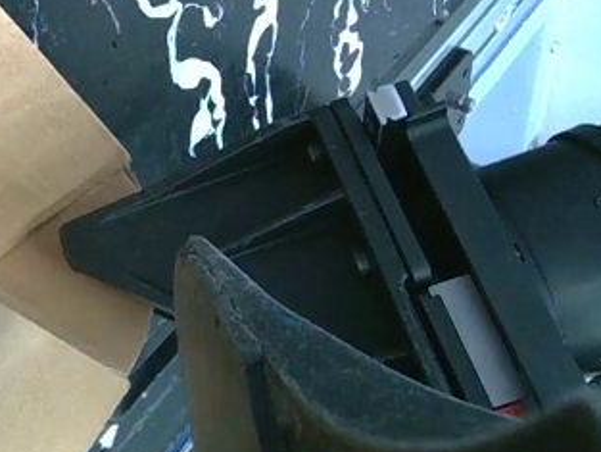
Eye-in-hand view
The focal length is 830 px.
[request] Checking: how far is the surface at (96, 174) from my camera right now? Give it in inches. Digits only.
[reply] 9.2
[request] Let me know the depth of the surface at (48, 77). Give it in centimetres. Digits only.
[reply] 19.7
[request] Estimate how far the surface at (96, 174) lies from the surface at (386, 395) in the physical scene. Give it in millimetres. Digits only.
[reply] 168
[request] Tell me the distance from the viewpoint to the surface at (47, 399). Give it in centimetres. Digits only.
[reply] 18.4
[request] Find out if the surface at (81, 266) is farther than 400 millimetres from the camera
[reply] no
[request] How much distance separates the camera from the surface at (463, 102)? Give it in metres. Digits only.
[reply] 0.553
